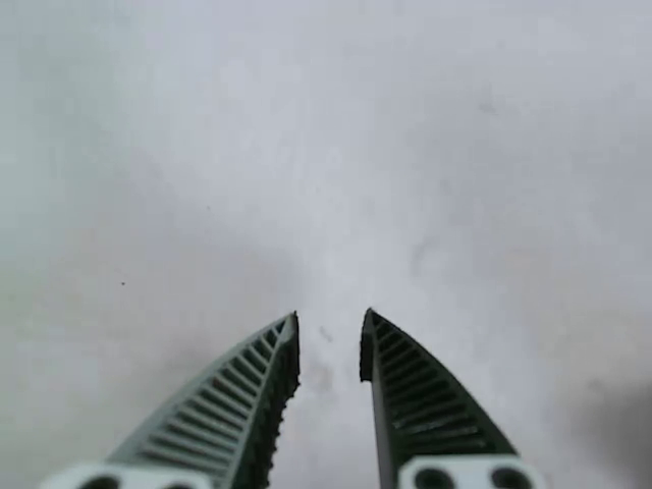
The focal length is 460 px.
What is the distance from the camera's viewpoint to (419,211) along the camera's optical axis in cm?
17.0

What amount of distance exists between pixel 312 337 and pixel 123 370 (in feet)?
0.218

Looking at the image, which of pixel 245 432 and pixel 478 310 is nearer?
pixel 245 432

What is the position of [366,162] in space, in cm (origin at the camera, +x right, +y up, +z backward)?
(1.9, 2.8, -17.1)

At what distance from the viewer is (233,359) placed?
104 millimetres

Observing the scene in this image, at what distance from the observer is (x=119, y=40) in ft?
0.558

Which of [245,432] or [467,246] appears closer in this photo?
[245,432]

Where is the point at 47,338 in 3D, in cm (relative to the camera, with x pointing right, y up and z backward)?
(-9.3, -3.5, -16.2)

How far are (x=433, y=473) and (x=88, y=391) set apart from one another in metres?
0.131

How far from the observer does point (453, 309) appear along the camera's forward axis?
168 mm

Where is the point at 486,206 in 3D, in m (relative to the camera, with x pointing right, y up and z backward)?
(0.063, 0.012, -0.172)

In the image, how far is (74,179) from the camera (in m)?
0.166

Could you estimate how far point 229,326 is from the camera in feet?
0.539

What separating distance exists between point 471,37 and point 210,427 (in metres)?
0.163

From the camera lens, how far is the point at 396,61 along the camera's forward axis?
0.174m

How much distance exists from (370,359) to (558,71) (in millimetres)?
136

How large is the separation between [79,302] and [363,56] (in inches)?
5.33

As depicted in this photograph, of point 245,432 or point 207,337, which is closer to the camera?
point 245,432

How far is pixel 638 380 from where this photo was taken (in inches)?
6.68

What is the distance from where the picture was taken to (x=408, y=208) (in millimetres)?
170

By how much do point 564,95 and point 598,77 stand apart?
1.5cm
